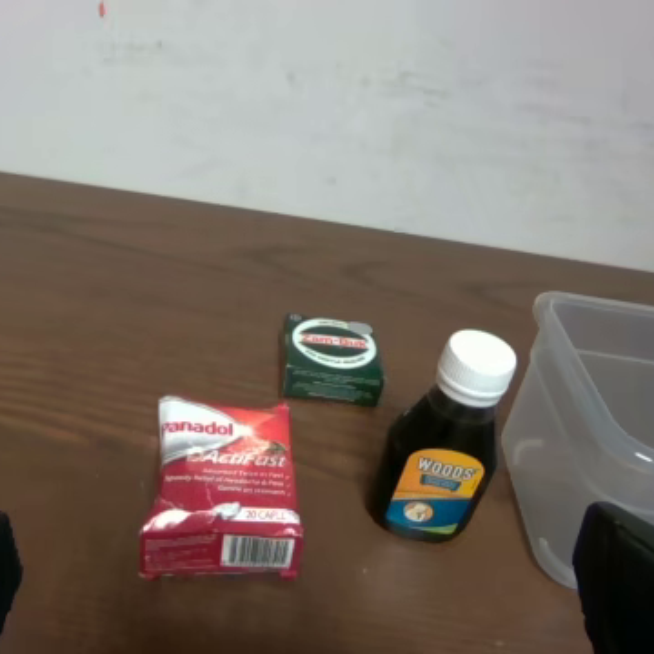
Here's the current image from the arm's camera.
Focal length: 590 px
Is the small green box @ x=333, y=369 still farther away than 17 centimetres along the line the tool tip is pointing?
Yes.
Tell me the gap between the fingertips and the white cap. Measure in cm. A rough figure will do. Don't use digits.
Seventeen centimetres.
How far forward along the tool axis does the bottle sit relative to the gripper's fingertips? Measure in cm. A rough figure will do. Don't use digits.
Fourteen centimetres.
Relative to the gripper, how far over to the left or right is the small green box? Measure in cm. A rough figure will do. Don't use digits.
Right three centimetres.
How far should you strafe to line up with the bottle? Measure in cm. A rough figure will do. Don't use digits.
Right seven centimetres.
